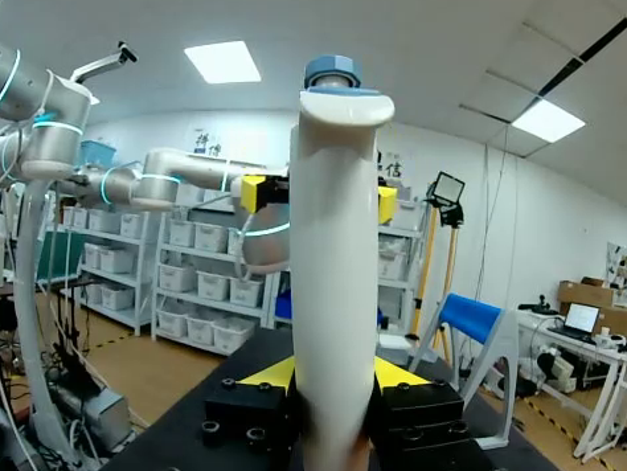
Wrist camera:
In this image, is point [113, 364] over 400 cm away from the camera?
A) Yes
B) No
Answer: B
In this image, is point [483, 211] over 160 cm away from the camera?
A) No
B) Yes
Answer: B
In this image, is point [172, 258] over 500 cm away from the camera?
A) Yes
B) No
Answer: B
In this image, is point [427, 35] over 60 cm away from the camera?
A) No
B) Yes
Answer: B
